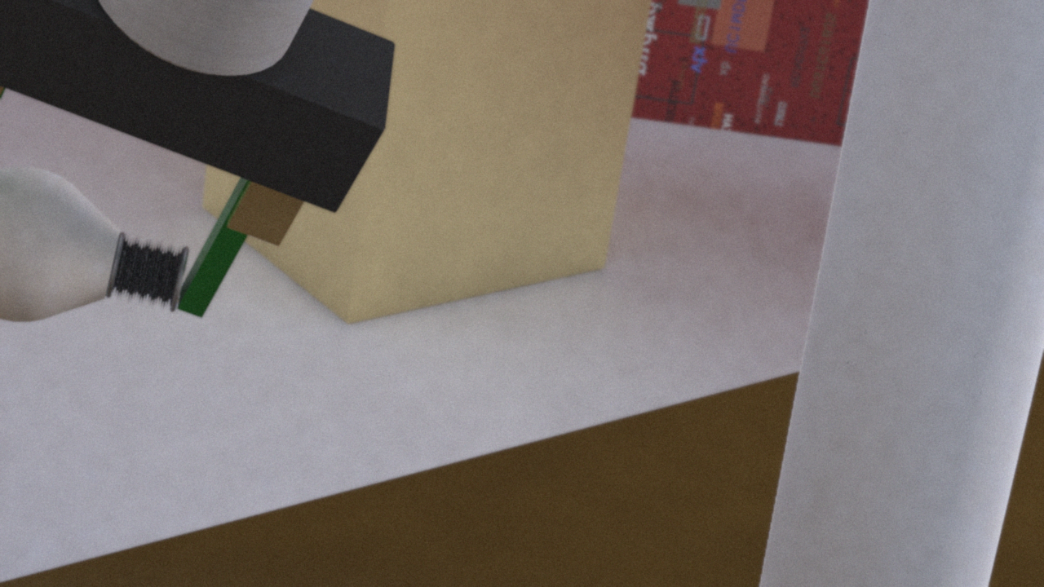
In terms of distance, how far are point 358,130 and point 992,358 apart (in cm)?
24.3

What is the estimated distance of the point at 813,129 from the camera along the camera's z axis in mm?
3475

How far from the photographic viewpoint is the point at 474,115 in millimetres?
2790

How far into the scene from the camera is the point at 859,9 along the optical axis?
3.396 metres

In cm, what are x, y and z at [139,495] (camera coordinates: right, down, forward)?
(-36.9, 19.5, 244.9)

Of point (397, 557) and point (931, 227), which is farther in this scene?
point (397, 557)

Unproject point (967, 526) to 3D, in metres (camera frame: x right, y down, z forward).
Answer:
(0.131, 0.068, 0.743)

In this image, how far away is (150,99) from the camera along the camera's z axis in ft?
2.776

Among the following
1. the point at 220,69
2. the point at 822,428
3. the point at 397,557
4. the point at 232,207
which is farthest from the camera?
the point at 397,557

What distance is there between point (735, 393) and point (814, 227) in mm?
1863

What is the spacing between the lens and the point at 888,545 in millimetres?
740

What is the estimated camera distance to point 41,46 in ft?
2.731

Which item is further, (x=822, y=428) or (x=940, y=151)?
(x=822, y=428)

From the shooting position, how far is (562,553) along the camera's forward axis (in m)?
1.222

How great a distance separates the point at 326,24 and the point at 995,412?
282 millimetres

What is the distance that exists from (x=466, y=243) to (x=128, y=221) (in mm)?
411

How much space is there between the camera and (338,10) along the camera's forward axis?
2720 mm
